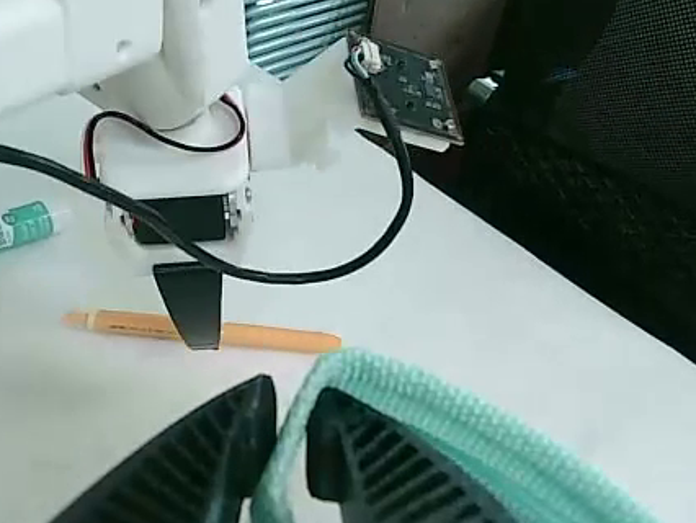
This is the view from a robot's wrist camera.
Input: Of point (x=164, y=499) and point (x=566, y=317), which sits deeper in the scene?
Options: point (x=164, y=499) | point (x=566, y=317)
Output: point (x=566, y=317)
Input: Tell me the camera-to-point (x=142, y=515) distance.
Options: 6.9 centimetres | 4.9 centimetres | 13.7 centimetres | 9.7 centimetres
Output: 9.7 centimetres
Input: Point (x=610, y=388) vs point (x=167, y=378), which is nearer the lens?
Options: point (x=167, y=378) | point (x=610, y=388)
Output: point (x=167, y=378)
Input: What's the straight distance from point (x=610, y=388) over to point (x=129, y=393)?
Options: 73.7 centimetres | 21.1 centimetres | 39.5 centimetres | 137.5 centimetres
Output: 21.1 centimetres
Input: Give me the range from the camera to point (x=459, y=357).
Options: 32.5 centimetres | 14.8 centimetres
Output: 32.5 centimetres
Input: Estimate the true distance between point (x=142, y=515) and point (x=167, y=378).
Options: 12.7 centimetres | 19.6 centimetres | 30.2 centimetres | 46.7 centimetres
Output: 19.6 centimetres
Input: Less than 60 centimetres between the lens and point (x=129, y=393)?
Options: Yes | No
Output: Yes
